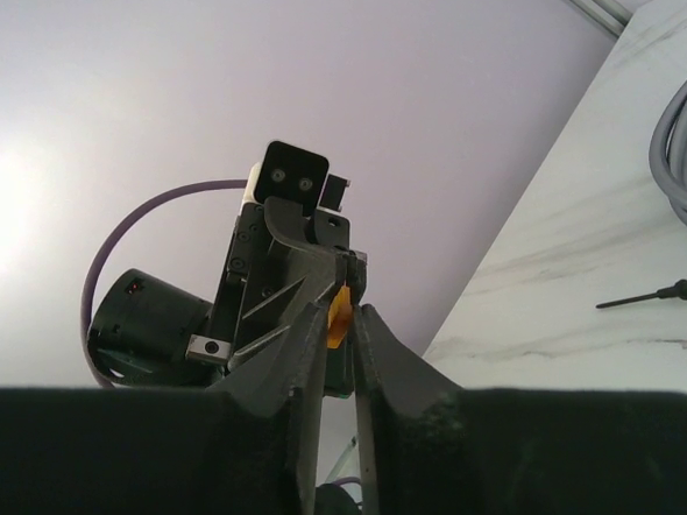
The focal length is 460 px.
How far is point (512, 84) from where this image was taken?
0.703m

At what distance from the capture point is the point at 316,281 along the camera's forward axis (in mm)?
165

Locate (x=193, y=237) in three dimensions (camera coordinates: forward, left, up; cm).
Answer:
(68.5, 22.3, 3.0)

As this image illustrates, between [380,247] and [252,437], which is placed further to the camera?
[380,247]

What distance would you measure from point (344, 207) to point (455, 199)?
0.179 meters

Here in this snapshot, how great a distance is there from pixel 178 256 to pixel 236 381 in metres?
0.647

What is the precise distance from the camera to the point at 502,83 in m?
0.701

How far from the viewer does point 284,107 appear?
0.673 m

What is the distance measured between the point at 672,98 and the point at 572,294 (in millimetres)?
222

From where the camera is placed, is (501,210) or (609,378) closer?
(609,378)

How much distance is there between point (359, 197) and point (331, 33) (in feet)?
0.792

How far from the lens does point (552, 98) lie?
713 mm

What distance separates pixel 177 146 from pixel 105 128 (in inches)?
4.00

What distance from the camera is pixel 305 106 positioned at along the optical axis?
0.676 metres

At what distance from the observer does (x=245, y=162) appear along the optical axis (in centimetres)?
68.0

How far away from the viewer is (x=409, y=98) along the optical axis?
690mm

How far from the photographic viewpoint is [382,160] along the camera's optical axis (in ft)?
2.299

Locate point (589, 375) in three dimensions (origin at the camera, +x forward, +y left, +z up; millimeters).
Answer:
(401, -219, -105)

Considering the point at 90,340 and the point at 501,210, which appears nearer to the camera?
the point at 90,340

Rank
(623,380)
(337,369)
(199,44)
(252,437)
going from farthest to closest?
(199,44), (623,380), (337,369), (252,437)

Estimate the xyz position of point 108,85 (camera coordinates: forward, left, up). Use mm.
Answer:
(642, 330, 242)

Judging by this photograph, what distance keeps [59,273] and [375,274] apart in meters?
0.475

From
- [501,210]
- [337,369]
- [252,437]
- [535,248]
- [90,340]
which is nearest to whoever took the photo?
[252,437]
